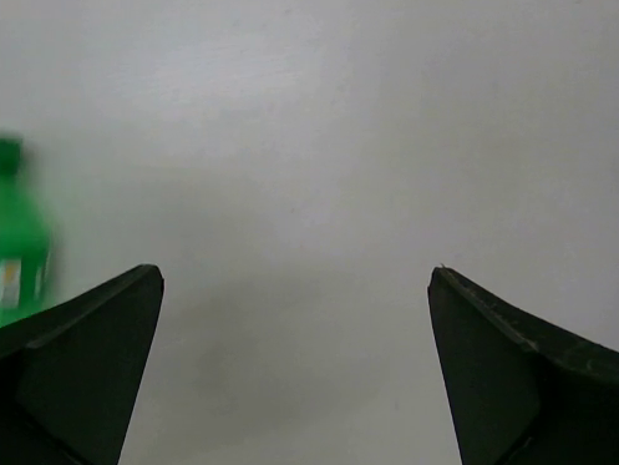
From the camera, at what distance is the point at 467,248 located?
36.8cm

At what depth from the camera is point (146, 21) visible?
30.9 centimetres

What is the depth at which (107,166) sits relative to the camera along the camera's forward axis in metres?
0.313

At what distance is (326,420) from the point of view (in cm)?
35.9

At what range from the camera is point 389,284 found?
0.358 m

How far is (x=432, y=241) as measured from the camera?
362 millimetres

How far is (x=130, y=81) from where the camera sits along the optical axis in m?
0.311

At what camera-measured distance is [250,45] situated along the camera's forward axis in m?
0.323

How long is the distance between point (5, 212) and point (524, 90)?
35.6 cm

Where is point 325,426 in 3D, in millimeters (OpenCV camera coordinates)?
(12, 142, 360)

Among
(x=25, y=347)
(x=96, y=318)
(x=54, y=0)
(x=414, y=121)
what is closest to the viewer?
(x=25, y=347)

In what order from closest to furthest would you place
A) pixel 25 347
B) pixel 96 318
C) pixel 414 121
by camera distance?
1. pixel 25 347
2. pixel 96 318
3. pixel 414 121

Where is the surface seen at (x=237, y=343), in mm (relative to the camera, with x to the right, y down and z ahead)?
(-50, 77, 341)

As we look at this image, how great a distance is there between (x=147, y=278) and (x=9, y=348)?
0.058m

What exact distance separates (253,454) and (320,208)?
0.182m

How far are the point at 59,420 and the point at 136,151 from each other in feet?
0.816

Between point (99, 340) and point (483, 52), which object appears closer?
point (99, 340)

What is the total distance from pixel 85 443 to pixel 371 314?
0.272 metres

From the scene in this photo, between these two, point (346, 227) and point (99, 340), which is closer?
point (99, 340)

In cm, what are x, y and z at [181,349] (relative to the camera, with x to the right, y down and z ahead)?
(-8.7, 8.0, 33.4)

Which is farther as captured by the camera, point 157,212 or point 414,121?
point 414,121

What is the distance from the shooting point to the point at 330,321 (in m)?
0.352

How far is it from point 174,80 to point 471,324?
26.8 cm
